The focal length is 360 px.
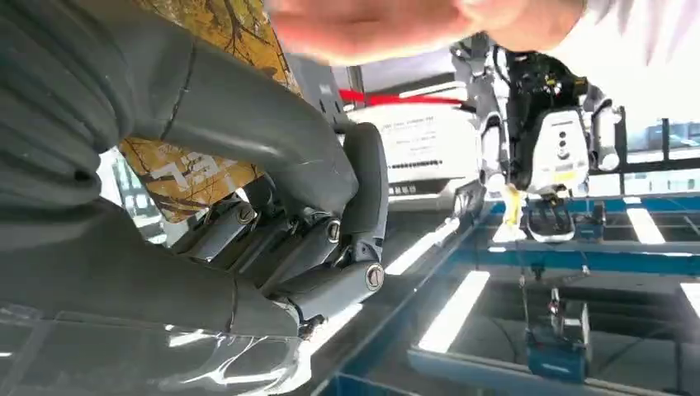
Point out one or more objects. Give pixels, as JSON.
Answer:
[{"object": "card", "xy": [199, 164]}]

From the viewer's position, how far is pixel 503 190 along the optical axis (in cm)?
179.1

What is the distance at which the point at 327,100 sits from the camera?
129.0 cm
